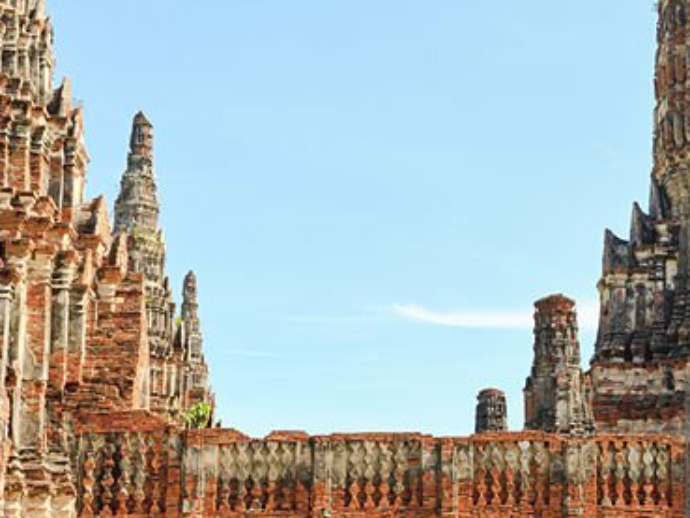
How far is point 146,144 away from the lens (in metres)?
48.1

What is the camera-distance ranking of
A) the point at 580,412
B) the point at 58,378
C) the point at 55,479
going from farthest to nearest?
the point at 580,412
the point at 58,378
the point at 55,479

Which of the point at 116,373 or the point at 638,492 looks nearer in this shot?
the point at 638,492

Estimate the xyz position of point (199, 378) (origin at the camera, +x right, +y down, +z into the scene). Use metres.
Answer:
(-5.14, 4.27, 52.98)

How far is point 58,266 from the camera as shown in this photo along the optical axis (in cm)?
2684

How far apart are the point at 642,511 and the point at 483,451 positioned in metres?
2.69

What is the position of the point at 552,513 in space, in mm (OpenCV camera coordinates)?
(3221, 3948, 22492)

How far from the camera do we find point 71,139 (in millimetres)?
29745

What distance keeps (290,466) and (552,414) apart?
14.4 m

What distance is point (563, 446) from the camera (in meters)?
22.7

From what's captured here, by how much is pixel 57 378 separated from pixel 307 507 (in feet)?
21.4

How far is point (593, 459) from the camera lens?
22694mm

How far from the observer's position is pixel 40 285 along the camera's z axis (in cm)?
2572

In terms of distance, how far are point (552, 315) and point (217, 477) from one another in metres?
16.7

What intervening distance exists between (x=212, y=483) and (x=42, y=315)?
5217mm

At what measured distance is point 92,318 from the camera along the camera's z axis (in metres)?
28.4

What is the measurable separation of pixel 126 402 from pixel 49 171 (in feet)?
16.0

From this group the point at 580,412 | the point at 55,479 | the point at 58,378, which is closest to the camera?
the point at 55,479

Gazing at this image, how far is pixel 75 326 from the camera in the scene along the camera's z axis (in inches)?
1087

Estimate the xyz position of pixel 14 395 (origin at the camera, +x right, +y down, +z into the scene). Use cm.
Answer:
(-491, 204, 2254)

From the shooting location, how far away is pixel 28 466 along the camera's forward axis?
21.8 metres

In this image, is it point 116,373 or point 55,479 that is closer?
point 55,479

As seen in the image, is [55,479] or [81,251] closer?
[55,479]
